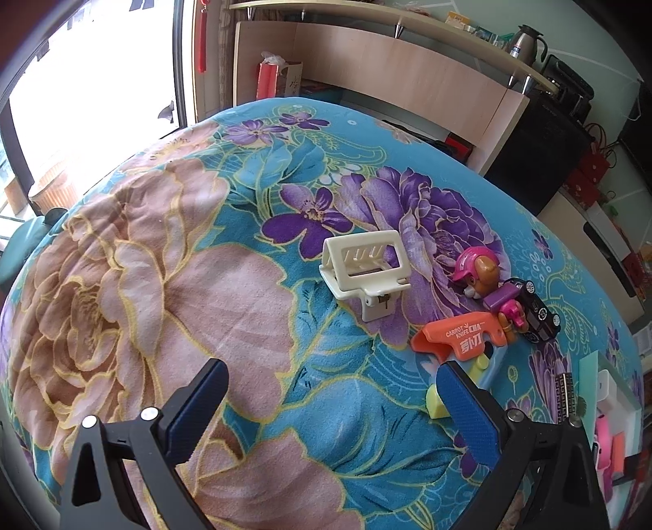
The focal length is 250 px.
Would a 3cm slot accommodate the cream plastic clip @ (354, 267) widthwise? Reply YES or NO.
NO
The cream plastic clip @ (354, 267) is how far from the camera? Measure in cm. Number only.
14.6
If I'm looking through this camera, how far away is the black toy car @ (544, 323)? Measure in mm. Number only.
154
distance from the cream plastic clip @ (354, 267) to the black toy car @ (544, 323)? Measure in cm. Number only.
17.4
